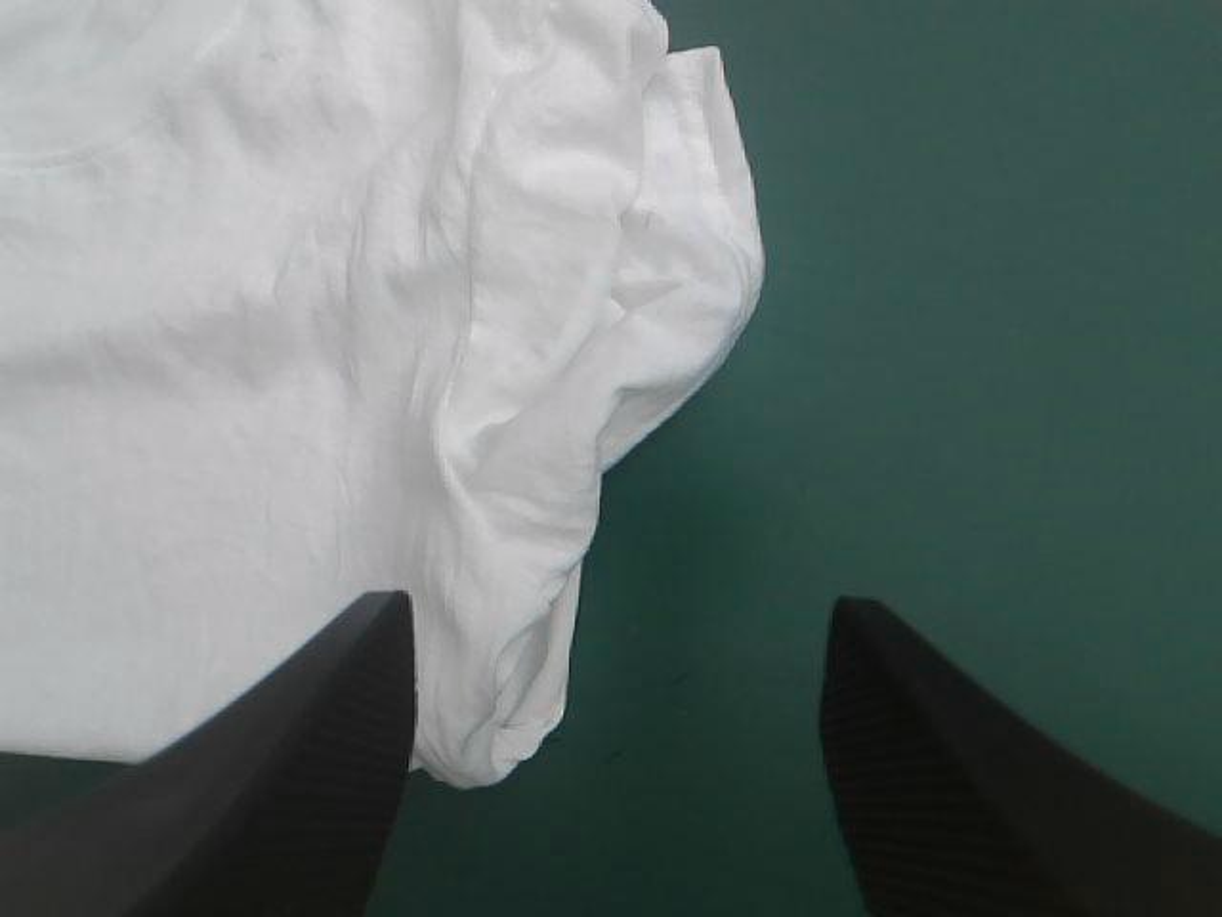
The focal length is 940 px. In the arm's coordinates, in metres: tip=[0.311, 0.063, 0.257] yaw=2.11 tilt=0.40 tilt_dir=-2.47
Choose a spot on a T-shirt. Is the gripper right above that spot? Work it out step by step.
T-shirt: at (363, 272)
Where the gripper would land: (640, 532)
Error right in the image ≈ -0.086 m
Error up in the image ≈ 0.079 m
Image right, in the arm's axes = (cos(yaw), sin(yaw)) = (cos(2.11), sin(2.11)) = (-0.513, 0.858)
Image up, in the arm's axes = (-sin(yaw), cos(yaw)) = (-0.858, -0.513)
Move = error right · image right + error up · image up = -0.086 · (-0.513, 0.858) + 0.079 · (-0.858, -0.513) = (-0.024, -0.114) m
New position = tip + move = (0.311, 0.063) + (-0.024, -0.114) = (0.287, -0.051) m
Length of the move = √((-0.024)² + (-0.114)²) = 0.116 m
Lined up (within 0.02 m)? 0.116 ≥ 0.02, so no
